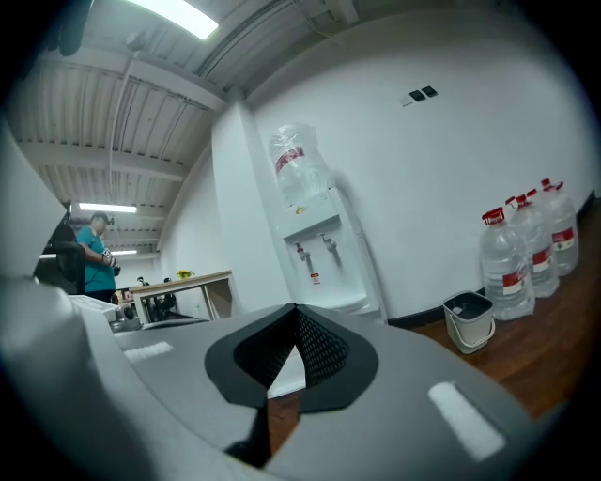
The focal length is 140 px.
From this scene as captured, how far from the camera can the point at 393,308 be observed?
0.723 meters

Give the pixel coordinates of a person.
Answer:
(94,257)

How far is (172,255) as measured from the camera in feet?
9.419

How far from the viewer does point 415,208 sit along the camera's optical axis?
2.204 feet

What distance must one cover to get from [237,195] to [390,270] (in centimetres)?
120.2

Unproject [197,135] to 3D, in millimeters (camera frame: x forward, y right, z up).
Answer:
(1794, -1737, 1726)

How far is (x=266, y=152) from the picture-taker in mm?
1221

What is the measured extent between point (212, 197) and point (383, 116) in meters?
2.032

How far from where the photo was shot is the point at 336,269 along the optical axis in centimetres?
50.6

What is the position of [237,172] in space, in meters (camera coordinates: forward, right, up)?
(1.062, -0.519, 0.537)

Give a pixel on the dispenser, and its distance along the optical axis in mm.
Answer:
(323, 257), 532 mm

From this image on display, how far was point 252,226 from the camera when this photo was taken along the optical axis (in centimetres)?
96.1

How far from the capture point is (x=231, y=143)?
113.0 cm

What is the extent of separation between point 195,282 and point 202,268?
0.952 metres

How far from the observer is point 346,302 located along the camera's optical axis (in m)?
0.452

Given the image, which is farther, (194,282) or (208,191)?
(208,191)

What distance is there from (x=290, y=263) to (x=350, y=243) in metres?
0.251

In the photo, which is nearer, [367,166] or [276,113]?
[367,166]

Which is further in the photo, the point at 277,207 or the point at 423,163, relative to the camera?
the point at 277,207
